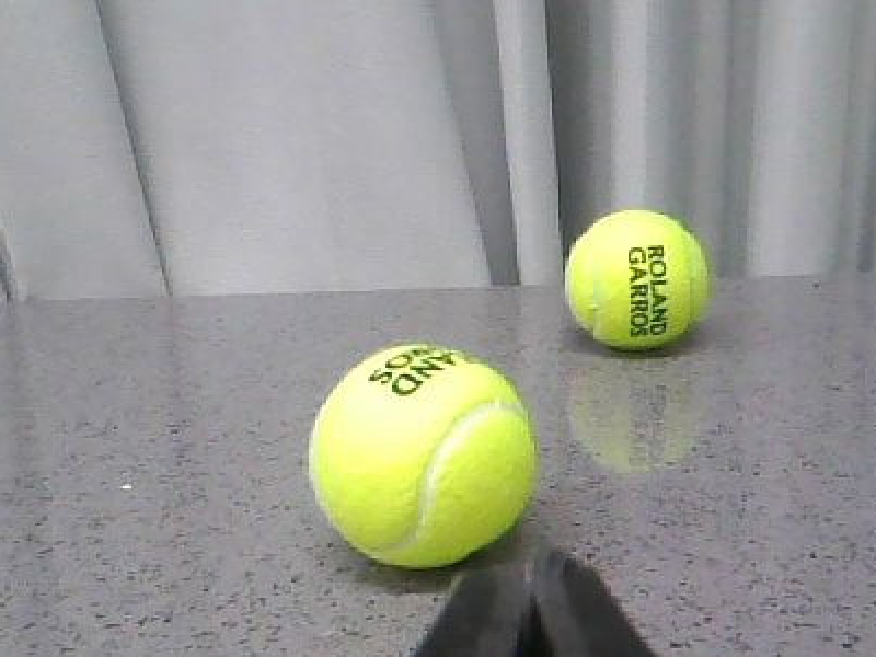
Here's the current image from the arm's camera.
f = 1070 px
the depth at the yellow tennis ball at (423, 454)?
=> 30.1 cm
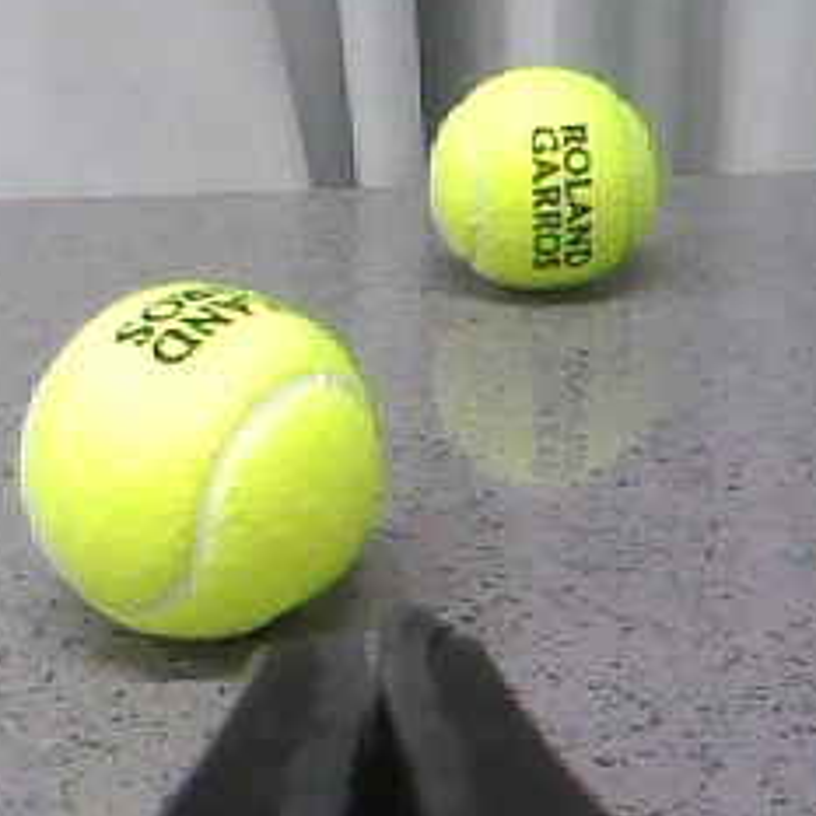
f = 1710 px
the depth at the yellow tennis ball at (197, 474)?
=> 30.1 cm
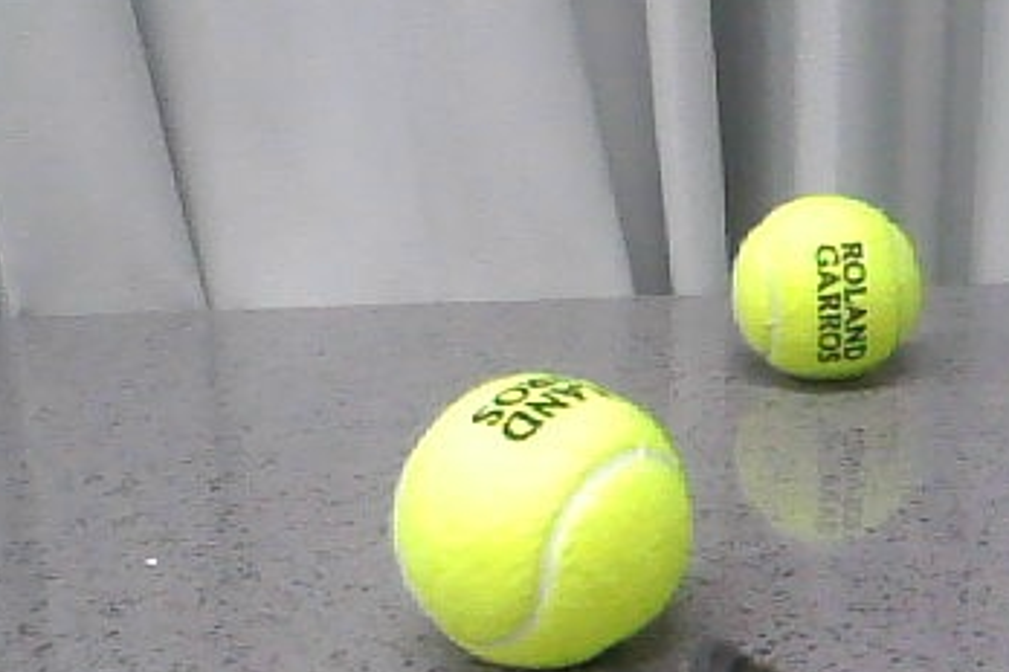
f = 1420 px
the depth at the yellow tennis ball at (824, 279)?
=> 49.3 cm
